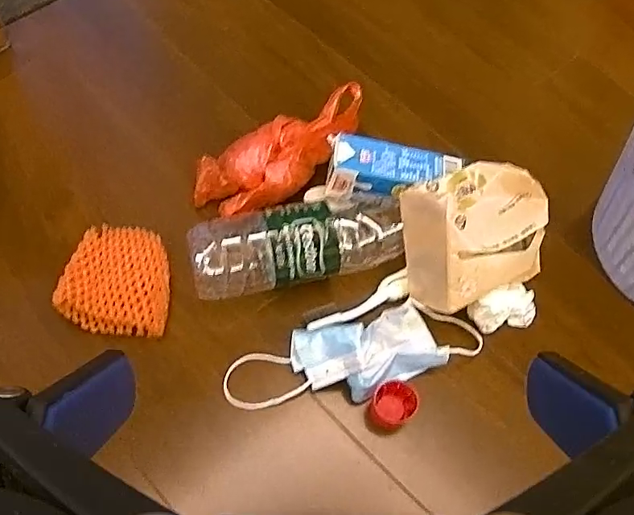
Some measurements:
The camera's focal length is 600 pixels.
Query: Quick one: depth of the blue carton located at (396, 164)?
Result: 0.52 meters
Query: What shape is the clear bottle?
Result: Roughly cylindrical, with a narrowing neck
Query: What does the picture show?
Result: Assorted litter, including a plastic bottle, a face mask, a paper bag and a red plastic bag, lies on a brown floor in front of a gripper with blue pads.
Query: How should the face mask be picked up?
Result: Grip it lightly by an ear loop, since it is soft and may be used.
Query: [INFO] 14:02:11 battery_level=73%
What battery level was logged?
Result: The logged battery level was 73%.
